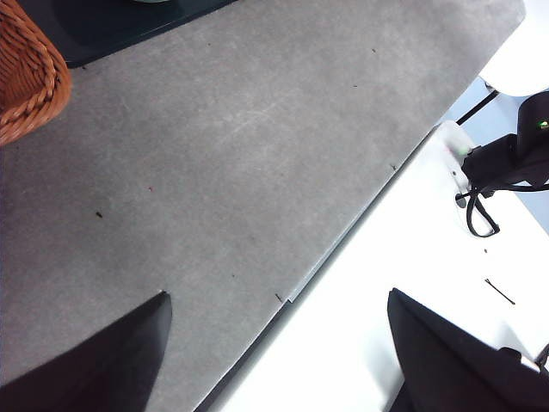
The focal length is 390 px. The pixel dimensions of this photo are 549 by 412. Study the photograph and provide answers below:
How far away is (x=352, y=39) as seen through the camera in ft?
1.595

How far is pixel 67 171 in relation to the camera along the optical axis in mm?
288

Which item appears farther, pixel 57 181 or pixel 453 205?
pixel 453 205

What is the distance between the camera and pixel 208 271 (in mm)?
317

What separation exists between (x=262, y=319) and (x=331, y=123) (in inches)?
8.84

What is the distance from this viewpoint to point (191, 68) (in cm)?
36.3

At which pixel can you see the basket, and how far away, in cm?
[25, 77], 25.0 cm

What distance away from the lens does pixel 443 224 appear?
0.468 metres

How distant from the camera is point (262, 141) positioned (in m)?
0.378

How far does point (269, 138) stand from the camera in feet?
1.257

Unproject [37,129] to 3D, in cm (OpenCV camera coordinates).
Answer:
(-17.1, -5.5, 28.7)

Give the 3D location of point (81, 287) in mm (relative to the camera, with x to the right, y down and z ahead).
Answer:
(-132, 56, 271)

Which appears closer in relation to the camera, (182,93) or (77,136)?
(77,136)

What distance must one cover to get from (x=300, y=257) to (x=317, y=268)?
2.5 cm

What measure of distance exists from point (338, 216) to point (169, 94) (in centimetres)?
19.8

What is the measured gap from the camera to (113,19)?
1.102 feet

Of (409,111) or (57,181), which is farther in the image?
(409,111)

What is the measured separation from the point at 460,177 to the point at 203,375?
403 millimetres
